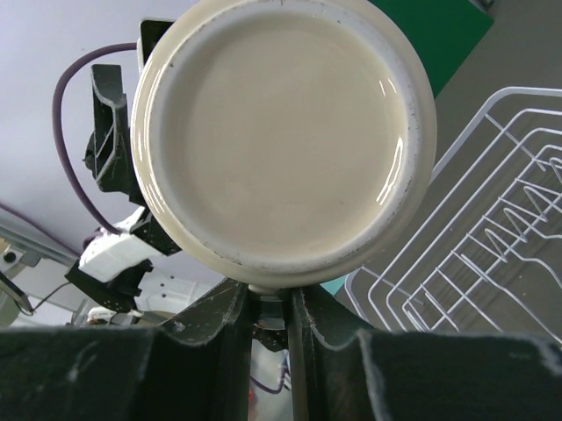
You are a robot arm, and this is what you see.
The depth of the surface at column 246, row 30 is 8.7cm.
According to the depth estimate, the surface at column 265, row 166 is 9.3cm from the camera.
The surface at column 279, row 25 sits 8.7cm from the camera.
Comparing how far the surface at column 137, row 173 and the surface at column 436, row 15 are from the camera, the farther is the surface at column 436, row 15.
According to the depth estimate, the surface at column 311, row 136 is 9.3cm from the camera.
